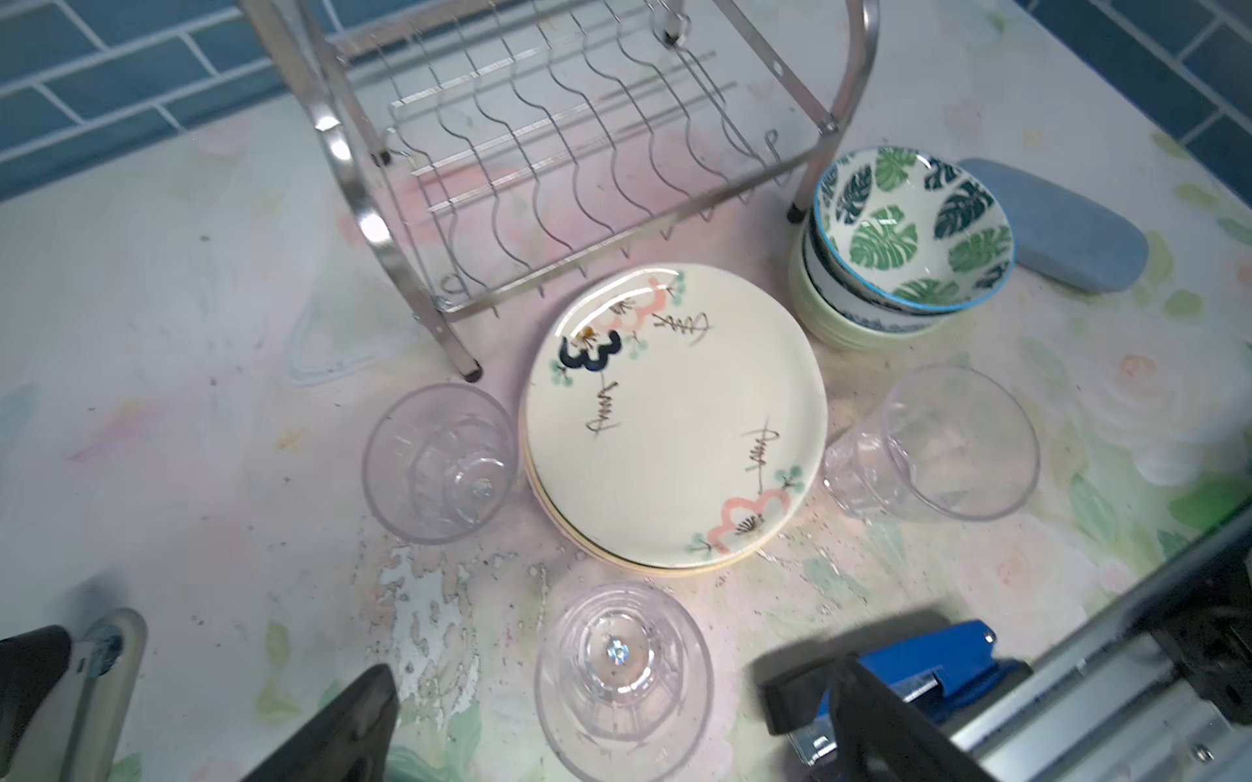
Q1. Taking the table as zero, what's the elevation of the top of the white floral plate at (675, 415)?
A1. It reaches 0.049m.

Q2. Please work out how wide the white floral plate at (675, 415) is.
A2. Around 0.199m across.

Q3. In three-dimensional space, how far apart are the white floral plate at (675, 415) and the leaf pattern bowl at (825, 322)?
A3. About 0.120m.

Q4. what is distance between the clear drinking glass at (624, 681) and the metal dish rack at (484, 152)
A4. ~0.434m

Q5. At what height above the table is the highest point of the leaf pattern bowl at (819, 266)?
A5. Its top is 0.085m up.

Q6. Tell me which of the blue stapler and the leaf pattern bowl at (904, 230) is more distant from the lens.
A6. The more distant is the leaf pattern bowl.

